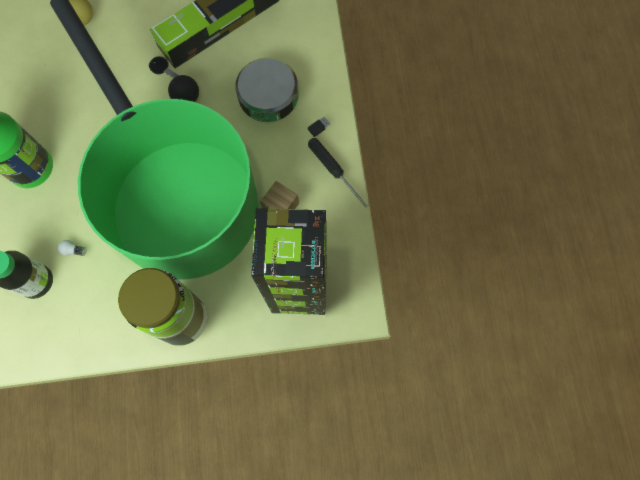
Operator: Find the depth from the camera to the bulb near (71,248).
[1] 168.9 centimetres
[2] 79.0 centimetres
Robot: [2]
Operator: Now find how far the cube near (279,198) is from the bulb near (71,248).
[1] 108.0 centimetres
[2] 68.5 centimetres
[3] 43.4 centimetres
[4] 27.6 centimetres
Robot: [4]
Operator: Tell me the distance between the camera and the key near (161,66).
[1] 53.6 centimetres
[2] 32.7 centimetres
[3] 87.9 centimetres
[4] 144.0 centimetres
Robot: [3]
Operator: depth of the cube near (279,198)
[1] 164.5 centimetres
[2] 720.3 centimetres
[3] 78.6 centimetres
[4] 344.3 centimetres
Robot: [3]
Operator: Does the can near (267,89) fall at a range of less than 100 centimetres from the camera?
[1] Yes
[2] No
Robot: [1]
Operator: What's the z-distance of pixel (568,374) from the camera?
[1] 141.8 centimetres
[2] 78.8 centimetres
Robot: [1]
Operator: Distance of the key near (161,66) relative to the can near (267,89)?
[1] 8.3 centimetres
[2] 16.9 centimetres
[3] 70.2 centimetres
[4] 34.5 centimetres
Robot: [2]
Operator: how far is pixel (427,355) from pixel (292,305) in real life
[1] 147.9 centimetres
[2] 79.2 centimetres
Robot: [2]
